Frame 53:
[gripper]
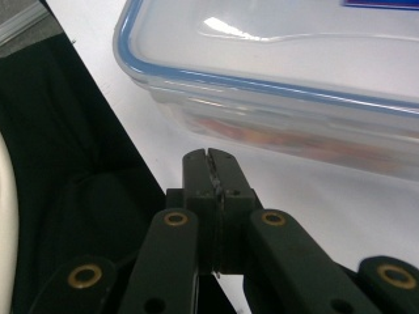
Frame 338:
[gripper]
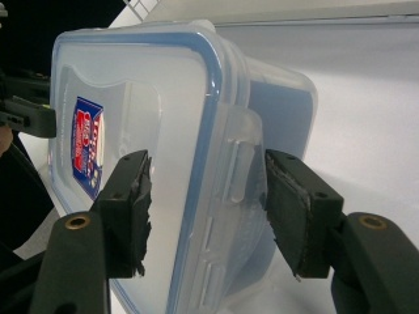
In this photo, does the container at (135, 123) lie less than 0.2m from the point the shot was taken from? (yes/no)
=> Yes.
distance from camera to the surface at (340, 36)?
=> ~0.218m.
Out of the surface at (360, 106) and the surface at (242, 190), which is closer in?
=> The surface at (242, 190).
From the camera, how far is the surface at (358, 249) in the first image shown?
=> ~0.145m.
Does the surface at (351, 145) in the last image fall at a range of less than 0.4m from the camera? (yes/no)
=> Yes.
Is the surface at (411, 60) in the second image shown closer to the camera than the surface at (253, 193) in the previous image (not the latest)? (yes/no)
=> No.
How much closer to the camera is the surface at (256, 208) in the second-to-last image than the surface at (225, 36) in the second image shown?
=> 0.220m.
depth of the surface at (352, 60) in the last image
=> ~0.203m.
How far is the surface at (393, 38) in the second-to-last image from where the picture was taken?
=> ~0.176m.
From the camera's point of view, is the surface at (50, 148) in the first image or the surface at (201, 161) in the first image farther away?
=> The surface at (50, 148) in the first image.
